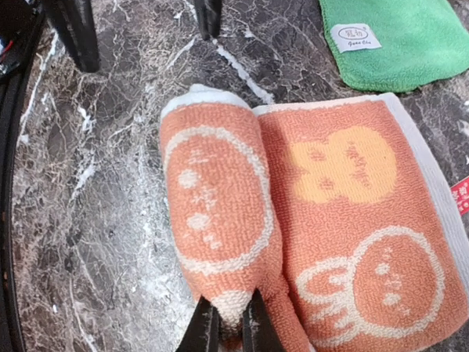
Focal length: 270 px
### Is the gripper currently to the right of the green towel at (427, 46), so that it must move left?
no

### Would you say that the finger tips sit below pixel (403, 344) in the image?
no

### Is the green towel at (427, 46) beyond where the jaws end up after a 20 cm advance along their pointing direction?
no

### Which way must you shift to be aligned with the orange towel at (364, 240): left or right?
right

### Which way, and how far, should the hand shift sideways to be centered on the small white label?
8.3 cm to the right

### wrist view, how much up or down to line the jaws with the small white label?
9.7 cm up

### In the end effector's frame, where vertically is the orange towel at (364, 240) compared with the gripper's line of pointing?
1.4 cm up

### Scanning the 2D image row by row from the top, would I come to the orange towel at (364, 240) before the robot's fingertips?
yes

